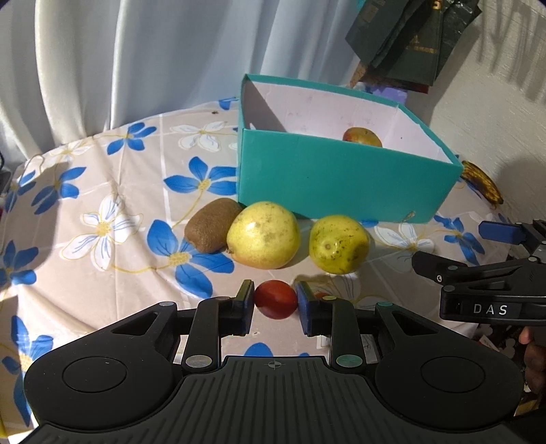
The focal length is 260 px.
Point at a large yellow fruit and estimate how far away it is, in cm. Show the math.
Pixel: (264, 233)
Endpoints: (232, 224), (298, 246)
Size in pixels = √((298 − 232)² + (246 − 224)²) = 70 px
Actual size ≈ 6.3 cm
Depth = focal length × actual size ÷ size in pixels = 260 × 6.3 ÷ 70 = 23.4 cm
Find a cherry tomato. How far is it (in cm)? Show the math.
Pixel: (275, 298)
Endpoints: (261, 283), (290, 315)
Size in pixels = √((290 − 261)² + (315 − 283)²) = 43 px
Actual size ≈ 2.5 cm
Depth = focal length × actual size ÷ size in pixels = 260 × 2.5 ÷ 43 = 15.1 cm
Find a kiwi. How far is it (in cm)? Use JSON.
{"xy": [207, 229], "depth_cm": 23.4}
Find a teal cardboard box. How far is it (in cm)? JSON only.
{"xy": [296, 162], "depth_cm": 24.2}
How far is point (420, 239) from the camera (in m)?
0.314
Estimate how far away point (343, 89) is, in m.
0.380
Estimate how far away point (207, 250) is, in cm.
23.9
